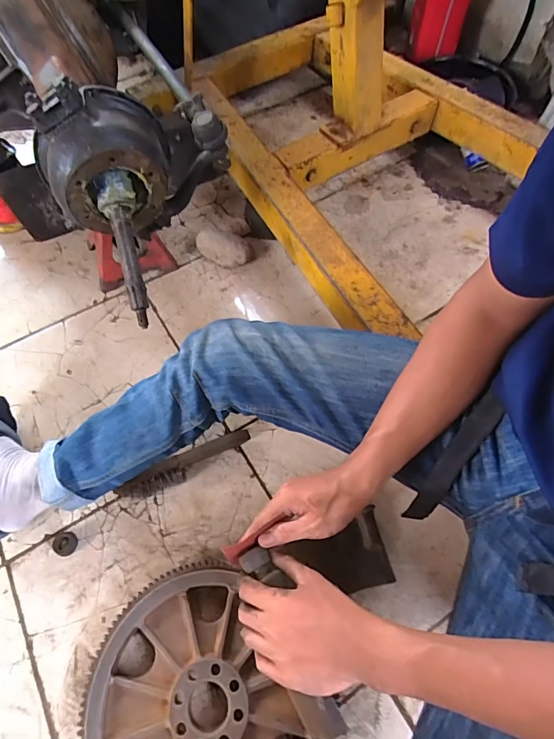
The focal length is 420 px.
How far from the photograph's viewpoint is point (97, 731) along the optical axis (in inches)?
19.78

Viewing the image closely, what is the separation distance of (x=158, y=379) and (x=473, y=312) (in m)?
0.38

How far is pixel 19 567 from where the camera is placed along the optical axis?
24.70 inches

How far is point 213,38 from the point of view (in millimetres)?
1044

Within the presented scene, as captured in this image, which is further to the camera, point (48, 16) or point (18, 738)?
point (48, 16)

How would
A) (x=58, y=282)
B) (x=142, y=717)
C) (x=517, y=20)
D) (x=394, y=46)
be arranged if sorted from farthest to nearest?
(x=394, y=46) > (x=517, y=20) > (x=58, y=282) > (x=142, y=717)

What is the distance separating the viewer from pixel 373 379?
1.600ft

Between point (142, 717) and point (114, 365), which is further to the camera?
point (114, 365)

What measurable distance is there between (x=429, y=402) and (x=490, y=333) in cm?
8.6

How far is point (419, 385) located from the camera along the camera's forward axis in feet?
1.41

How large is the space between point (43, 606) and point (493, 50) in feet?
5.36

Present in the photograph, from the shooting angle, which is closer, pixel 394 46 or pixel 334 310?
pixel 334 310

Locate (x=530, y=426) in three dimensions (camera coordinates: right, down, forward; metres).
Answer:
(0.225, 0.050, 0.387)

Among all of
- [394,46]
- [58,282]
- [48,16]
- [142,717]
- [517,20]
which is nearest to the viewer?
[142,717]

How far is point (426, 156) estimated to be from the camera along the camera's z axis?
107.9 centimetres

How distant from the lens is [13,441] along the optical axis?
647 millimetres

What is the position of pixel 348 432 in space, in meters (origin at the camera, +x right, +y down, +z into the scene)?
(0.083, 0.075, 0.505)

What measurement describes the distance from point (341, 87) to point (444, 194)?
0.36 meters

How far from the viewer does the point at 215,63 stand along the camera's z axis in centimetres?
97.7

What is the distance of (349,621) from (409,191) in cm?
96.3

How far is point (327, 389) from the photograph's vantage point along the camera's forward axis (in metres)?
0.50

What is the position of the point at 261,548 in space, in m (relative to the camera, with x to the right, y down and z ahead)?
(-0.018, 0.184, 0.434)

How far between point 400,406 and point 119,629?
48.0 centimetres
